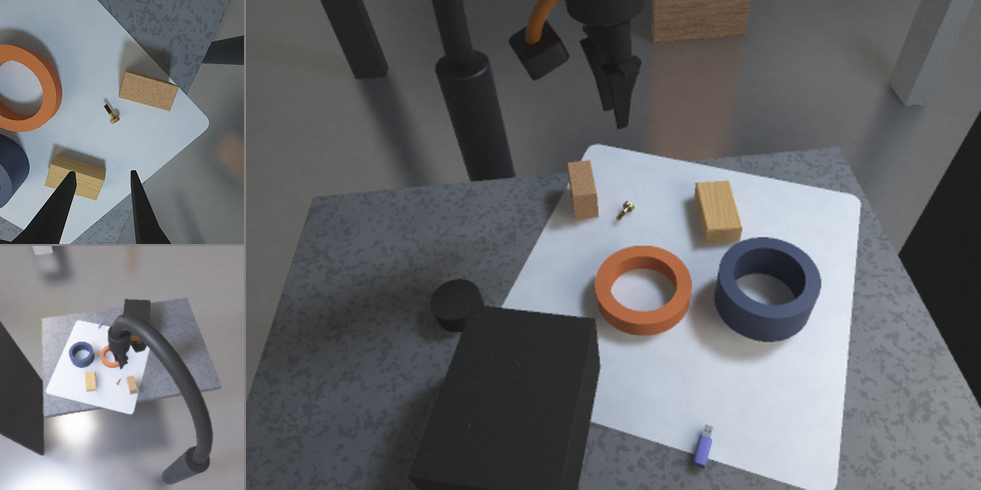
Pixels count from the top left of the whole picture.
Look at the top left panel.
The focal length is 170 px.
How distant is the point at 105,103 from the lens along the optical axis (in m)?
0.24

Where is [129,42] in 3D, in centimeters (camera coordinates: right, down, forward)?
(1.0, -10.1, 21.9)

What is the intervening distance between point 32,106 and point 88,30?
0.13m

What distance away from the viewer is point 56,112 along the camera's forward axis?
24.6 centimetres

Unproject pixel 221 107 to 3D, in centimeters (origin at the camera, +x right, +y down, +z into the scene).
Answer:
(54.8, -8.0, 94.8)

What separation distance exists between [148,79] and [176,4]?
10.0 cm

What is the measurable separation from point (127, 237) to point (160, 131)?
1330 mm

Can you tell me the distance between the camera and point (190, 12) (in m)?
0.21

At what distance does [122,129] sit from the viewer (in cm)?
25.9

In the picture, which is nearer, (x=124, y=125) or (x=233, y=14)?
(x=124, y=125)

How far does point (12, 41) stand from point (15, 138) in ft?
0.45

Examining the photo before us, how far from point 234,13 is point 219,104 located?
1.416ft

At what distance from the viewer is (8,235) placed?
0.34m

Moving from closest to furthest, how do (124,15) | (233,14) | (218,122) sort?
(124,15) → (233,14) → (218,122)

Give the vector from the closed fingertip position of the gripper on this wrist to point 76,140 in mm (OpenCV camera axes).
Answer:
(-58, -5, 163)

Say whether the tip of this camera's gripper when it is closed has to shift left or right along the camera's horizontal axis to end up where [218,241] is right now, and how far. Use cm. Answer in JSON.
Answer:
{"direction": "right", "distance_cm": 73.8}

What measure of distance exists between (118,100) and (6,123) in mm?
152

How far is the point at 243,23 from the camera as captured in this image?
0.81 m

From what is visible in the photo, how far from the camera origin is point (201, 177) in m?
1.10

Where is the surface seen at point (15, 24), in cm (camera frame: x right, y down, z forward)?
(-13.0, -11.9, 21.2)

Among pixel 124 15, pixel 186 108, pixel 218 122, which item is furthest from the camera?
pixel 218 122

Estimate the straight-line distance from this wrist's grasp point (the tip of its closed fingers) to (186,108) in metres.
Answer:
0.19

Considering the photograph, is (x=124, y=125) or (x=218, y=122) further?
(x=218, y=122)

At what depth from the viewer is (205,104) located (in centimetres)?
94.1

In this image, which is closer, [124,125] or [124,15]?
[124,15]
